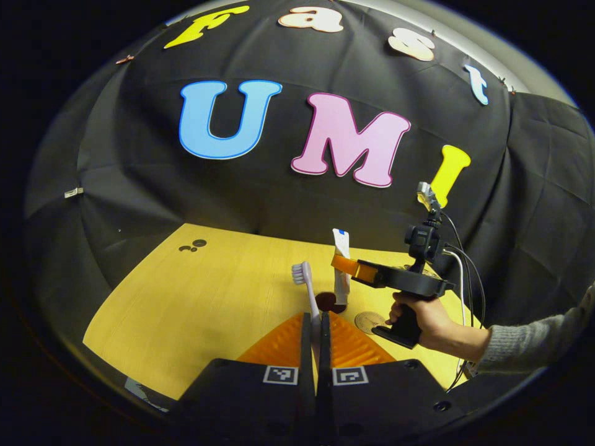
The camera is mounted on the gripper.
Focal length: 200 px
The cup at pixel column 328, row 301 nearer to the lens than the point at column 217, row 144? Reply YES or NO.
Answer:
YES
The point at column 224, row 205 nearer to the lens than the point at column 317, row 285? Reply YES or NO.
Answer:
NO
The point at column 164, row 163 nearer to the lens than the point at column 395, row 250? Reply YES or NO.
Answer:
YES
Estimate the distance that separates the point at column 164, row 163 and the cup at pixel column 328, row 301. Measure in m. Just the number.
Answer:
0.712
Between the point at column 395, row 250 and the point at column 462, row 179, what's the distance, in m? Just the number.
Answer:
0.487
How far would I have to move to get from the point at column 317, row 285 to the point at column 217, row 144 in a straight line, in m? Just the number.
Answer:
0.579
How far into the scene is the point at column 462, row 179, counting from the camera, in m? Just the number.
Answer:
0.615
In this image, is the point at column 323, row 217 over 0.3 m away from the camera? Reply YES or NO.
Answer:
YES
